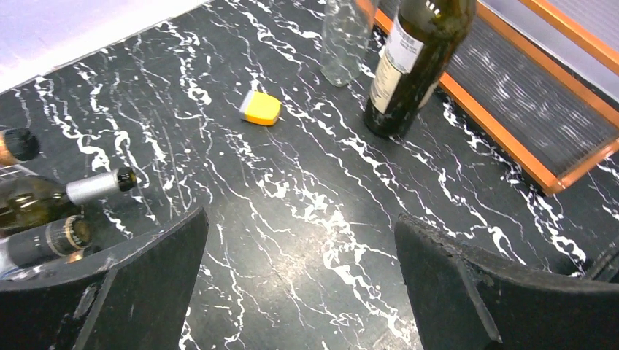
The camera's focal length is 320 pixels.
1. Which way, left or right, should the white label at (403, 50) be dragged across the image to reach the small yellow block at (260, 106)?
left
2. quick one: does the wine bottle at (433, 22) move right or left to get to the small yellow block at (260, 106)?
left
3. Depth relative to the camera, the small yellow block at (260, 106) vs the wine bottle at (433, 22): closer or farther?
farther
